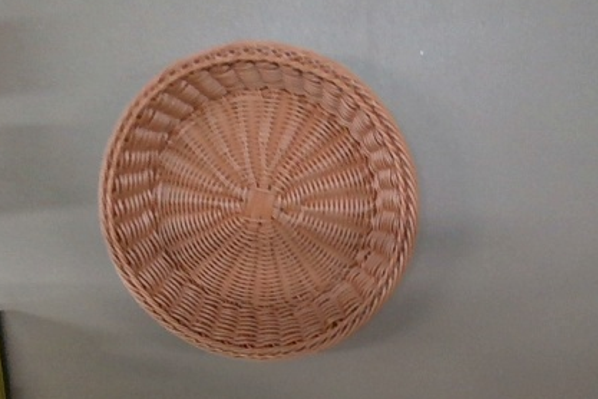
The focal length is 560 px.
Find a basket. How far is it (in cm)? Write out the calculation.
Position in the image: (258, 175)
Edge pixels: (101, 200), (416, 200)
Apparent size = 416 − 101 = 315 px
Real size ≈ 28.8 cm
Distance = focal length × real size / apparent size = 560 × 28.8 / 315 = 51.2 cm
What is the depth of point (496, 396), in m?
0.60
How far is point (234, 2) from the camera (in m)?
0.52
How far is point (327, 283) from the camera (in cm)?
55.7
